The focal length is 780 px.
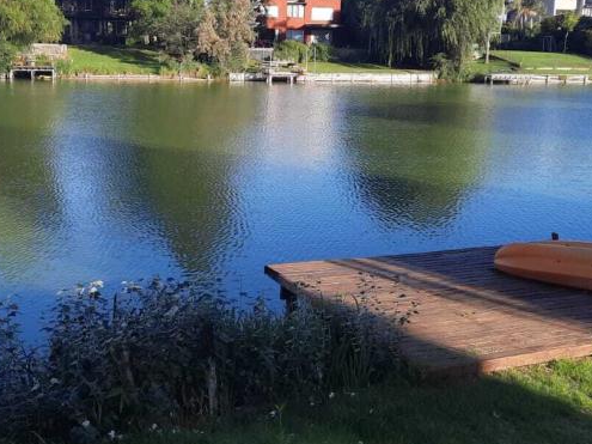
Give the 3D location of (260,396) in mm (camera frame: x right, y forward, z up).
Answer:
(-309, 6650, -1466)

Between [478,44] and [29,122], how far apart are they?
4484cm

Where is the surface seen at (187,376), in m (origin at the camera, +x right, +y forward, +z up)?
(-0.88, 6.28, -1.23)

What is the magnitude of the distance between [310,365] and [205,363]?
0.97m

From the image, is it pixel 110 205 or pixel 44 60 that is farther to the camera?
pixel 44 60

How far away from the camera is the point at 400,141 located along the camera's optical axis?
1111 inches

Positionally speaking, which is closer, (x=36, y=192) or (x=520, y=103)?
(x=36, y=192)

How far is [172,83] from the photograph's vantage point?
5217 centimetres

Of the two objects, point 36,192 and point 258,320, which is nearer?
point 258,320

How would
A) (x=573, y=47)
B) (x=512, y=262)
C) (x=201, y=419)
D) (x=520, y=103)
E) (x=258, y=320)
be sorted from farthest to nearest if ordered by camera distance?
1. (x=573, y=47)
2. (x=520, y=103)
3. (x=512, y=262)
4. (x=258, y=320)
5. (x=201, y=419)

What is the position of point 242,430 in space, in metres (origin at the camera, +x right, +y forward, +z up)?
(-0.41, 5.96, -1.57)

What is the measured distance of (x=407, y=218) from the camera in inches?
647

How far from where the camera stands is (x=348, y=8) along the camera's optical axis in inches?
2731

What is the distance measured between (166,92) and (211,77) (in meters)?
11.6

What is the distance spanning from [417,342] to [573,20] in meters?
80.4

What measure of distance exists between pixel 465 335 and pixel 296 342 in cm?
208

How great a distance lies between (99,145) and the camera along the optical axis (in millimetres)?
24680

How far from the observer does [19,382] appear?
5757 mm

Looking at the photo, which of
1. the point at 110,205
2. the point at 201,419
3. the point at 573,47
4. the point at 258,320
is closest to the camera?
the point at 201,419

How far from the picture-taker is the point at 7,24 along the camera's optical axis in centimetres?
4920

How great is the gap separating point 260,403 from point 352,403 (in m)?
0.75

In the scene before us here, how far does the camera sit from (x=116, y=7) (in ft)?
219

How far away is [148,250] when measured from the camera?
13359 mm
